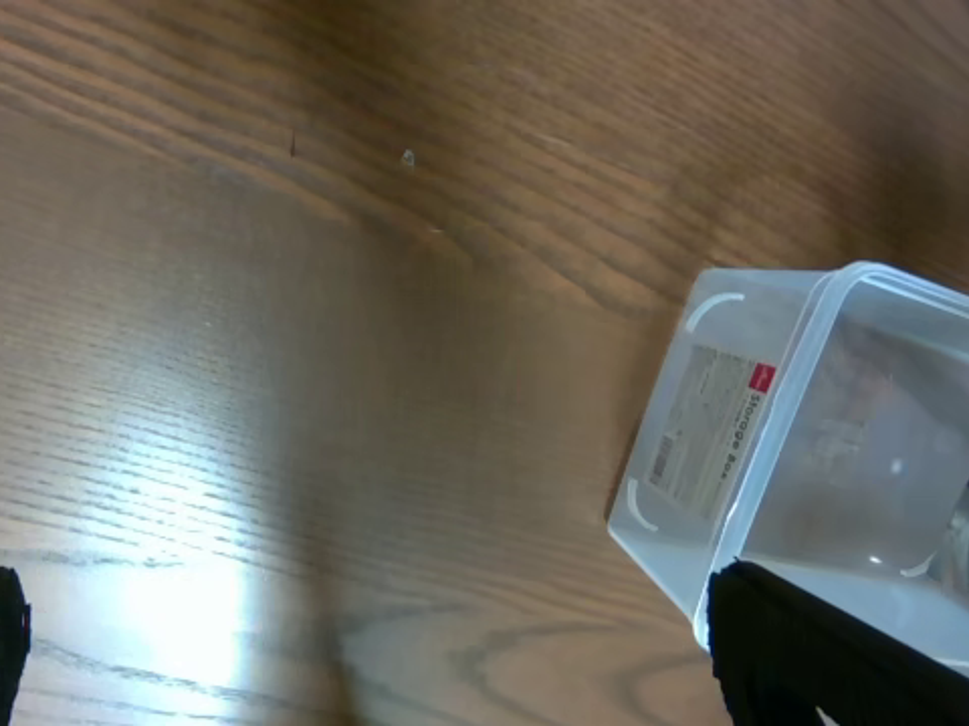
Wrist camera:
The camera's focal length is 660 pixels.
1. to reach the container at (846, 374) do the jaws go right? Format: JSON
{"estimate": true}
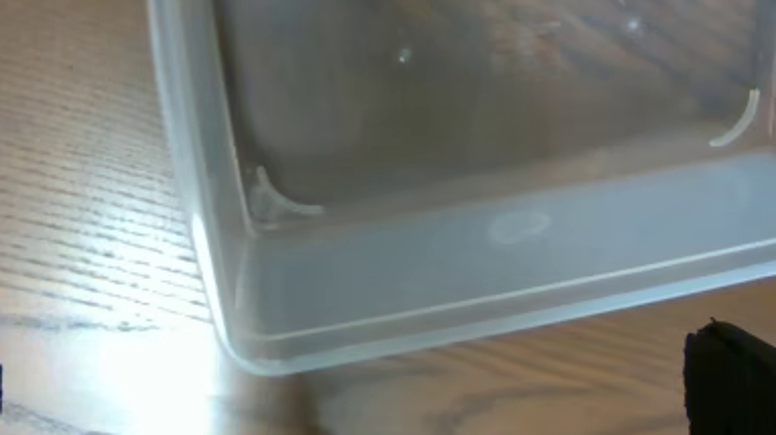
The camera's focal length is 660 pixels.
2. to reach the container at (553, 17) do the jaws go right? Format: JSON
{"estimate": true}
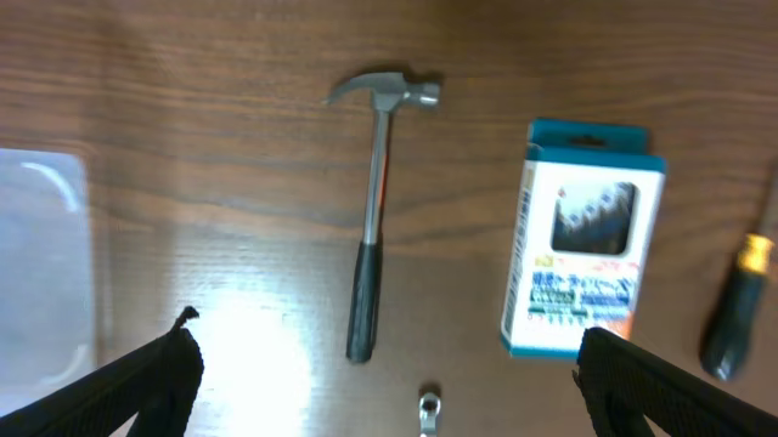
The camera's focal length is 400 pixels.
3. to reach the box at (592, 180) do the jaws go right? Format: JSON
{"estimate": true}
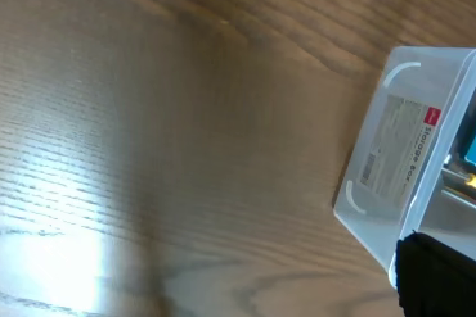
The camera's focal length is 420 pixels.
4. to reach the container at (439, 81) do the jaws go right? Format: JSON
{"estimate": true}
